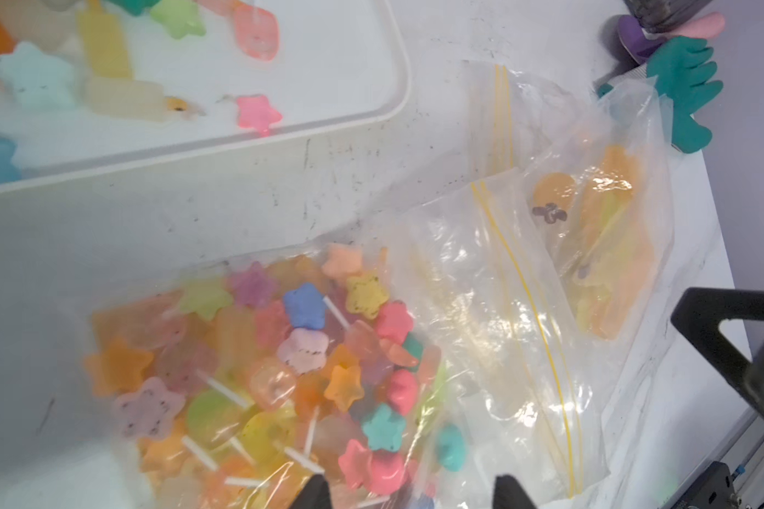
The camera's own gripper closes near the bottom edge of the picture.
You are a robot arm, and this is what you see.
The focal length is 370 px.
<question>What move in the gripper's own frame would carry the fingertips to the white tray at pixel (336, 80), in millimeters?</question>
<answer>Left 47 mm; up 92 mm; forward 180 mm</answer>
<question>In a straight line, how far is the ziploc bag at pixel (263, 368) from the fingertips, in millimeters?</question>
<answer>111 mm</answer>
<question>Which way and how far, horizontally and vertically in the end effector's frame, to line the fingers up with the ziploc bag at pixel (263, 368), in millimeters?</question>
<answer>Left 74 mm; down 24 mm</answer>
